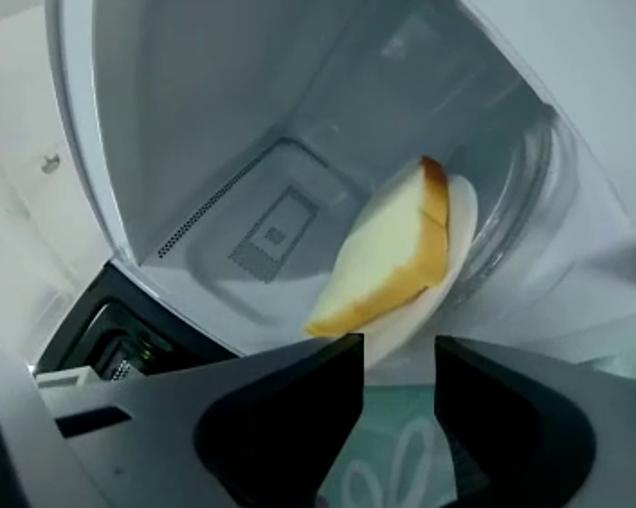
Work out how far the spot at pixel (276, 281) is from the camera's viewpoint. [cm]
32.2
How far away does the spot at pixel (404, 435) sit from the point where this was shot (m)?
0.162
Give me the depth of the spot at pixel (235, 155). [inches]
12.4
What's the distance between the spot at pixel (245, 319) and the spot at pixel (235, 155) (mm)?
181
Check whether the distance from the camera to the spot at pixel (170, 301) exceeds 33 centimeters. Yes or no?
no
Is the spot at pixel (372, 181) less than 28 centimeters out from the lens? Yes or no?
no
